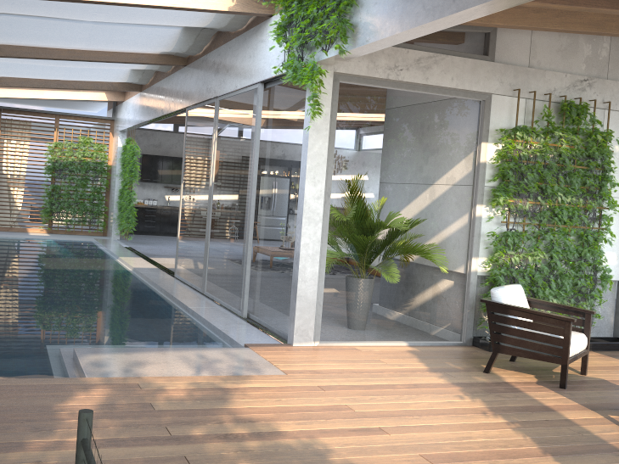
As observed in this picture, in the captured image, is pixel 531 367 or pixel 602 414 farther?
pixel 531 367

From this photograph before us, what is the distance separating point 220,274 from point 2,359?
384cm

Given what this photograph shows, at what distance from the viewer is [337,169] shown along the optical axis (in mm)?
7344

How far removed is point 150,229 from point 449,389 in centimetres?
1623

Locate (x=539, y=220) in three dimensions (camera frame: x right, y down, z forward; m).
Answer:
(2.41, -0.13, 8.02)

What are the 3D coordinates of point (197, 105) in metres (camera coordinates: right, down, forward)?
(-1.70, -1.91, 11.28)

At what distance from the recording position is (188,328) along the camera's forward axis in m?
8.15

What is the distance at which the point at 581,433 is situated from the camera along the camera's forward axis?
204 inches

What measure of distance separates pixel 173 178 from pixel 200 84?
10.8 meters

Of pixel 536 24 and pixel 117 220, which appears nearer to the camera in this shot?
pixel 536 24

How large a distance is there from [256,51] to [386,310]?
134 inches

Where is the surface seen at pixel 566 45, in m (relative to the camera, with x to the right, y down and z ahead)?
(2.78, -2.03, 8.26)

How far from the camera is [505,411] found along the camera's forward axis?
18.2 ft

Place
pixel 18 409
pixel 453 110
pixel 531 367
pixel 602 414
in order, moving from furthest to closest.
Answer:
pixel 453 110
pixel 531 367
pixel 602 414
pixel 18 409

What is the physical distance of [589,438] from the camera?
199 inches

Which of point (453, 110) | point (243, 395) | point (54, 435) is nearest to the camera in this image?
point (54, 435)

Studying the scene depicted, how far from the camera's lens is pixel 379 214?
7.55m

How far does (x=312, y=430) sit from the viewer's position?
185 inches

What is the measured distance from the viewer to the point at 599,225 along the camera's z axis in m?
8.43

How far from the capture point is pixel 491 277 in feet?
26.0

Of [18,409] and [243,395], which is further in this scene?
[243,395]

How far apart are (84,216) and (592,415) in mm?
15856

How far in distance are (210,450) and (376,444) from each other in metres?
1.01
